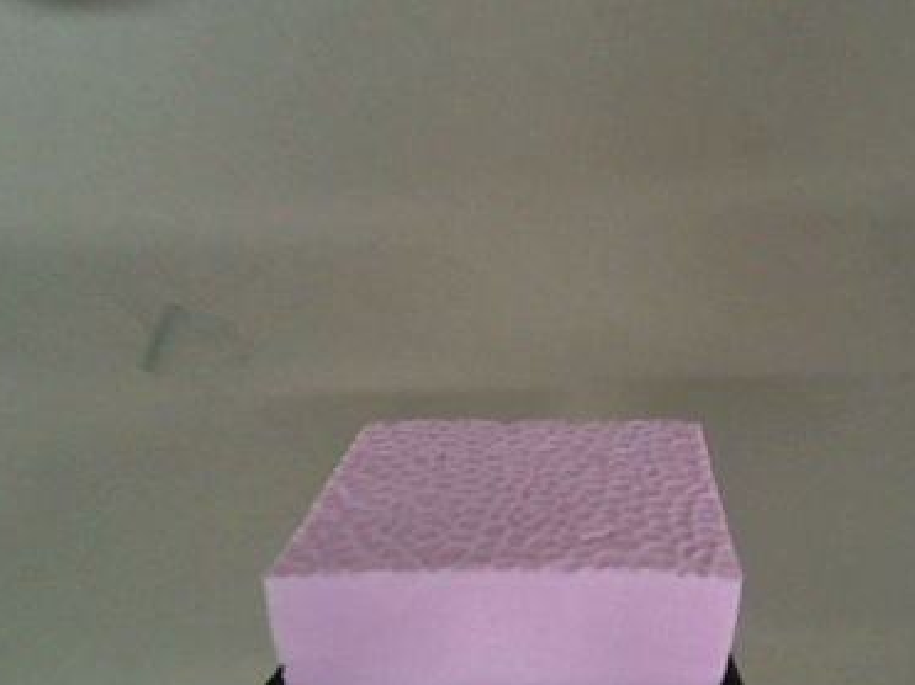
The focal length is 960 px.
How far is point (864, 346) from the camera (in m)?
0.25
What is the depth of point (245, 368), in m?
0.25
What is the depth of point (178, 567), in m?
0.26
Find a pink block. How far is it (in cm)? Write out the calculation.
Position in the image: (506, 597)
Opposite edges: (284, 662), (723, 662)
Size in pixels = 723 - 284 = 439 px
Physical size: about 5.5 cm
Depth = focal length * physical size / size in pixels = 960 * 5.5 / 439 = 12.0 cm
